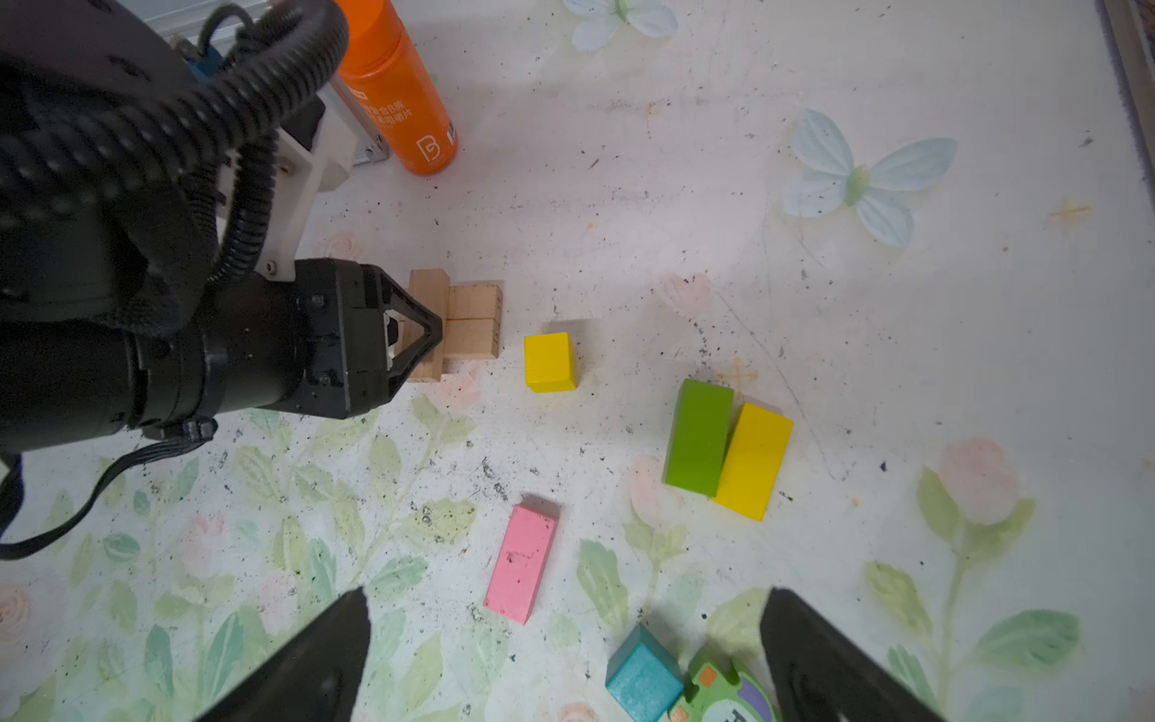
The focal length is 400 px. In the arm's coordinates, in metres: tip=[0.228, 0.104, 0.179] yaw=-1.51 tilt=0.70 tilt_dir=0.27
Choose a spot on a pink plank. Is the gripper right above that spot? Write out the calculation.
Pink plank: at (527, 543)
Going straight down, the gripper lands at: (608, 526)
Error right in the image ≈ -0.050 m
Error up in the image ≈ -0.008 m
Image right, in the arm's axes = (cos(yaw), sin(yaw)) = (cos(-1.51), sin(-1.51)) = (0.061, -0.998)
Image up, in the arm's axes = (-sin(yaw), cos(yaw)) = (0.998, 0.061)
Move = error right × image right + error up × image up = -0.050 × (0.061, -0.998) + (-0.008) × (0.998, 0.061) = (-0.011, 0.049) m
New position = tip + move = (0.228, 0.104) + (-0.011, 0.049) = (0.217, 0.153) m
Distance to move = √((-0.011)² + 0.049²) = 0.050 m
Lined up (within 0.02 m)? 0.050 ≥ 0.02, so no
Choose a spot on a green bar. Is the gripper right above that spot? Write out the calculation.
Green bar: at (695, 457)
Going straight down, the gripper lands at: (608, 526)
Error right in the image ≈ 0.053 m
Error up in the image ≈ 0.039 m
Image right, in the arm's axes = (cos(yaw), sin(yaw)) = (cos(-1.51), sin(-1.51)) = (0.061, -0.998)
Image up, in the arm's axes = (-sin(yaw), cos(yaw)) = (0.998, 0.061)
Move = error right × image right + error up × image up = 0.053 × (0.061, -0.998) + 0.039 × (0.998, 0.061) = (0.042, -0.051) m
New position = tip + move = (0.228, 0.104) + (0.042, -0.051) = (0.270, 0.053) m
Distance to move = √(0.042² + (-0.051)²) = 0.066 m
Lined up (within 0.02 m)? 0.066 ≥ 0.02, so no
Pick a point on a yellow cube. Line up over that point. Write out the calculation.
Yellow cube: at (551, 369)
Going straight down, the gripper lands at: (608, 526)
Error right in the image ≈ -0.031 m
Error up in the image ≈ 0.092 m
Image right, in the arm's axes = (cos(yaw), sin(yaw)) = (cos(-1.51), sin(-1.51)) = (0.061, -0.998)
Image up, in the arm's axes = (-sin(yaw), cos(yaw)) = (0.998, 0.061)
Move = error right × image right + error up × image up = -0.031 × (0.061, -0.998) + 0.092 × (0.998, 0.061) = (0.090, 0.037) m
New position = tip + move = (0.228, 0.104) + (0.090, 0.037) = (0.318, 0.141) m
Distance to move = √(0.090² + 0.037²) = 0.097 m
Lined up to begin with (within 0.02 m)? 0.097 ≥ 0.02, so no
